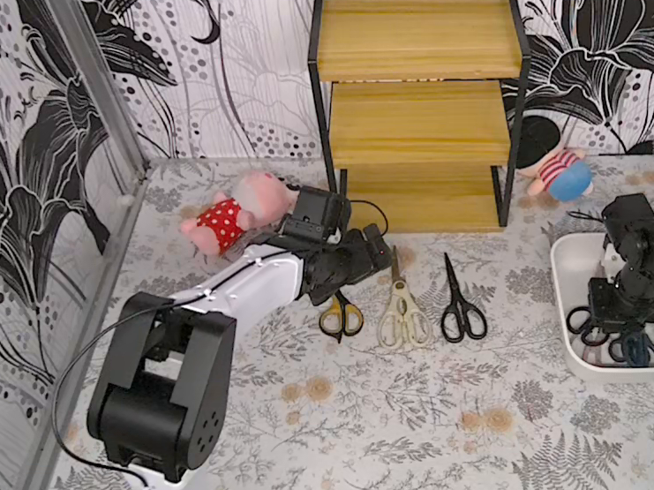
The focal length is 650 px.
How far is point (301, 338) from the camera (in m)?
1.000
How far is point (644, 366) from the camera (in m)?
0.928
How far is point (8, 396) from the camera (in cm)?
89.8
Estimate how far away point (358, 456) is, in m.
0.885
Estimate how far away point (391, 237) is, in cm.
112.2
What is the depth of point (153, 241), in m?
1.128
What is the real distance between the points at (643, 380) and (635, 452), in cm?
11.3
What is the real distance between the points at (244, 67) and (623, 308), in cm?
73.3
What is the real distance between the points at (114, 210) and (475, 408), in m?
0.776
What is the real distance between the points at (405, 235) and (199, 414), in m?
0.647
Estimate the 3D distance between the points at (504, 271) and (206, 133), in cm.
61.8
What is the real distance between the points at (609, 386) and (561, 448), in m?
0.123
